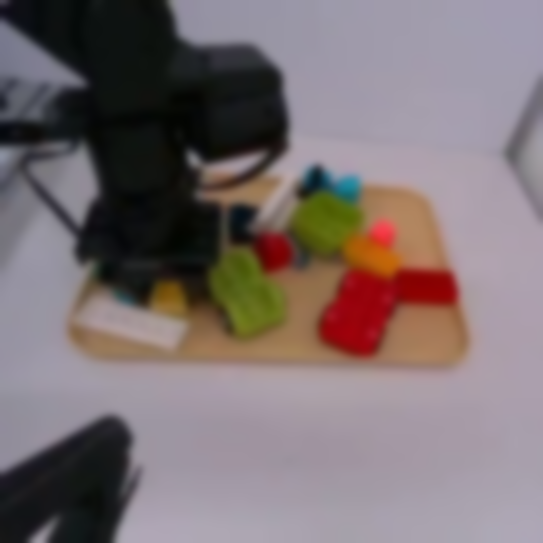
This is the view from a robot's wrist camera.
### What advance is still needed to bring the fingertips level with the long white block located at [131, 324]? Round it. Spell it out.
Eleven inches

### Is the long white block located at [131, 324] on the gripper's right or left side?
Left

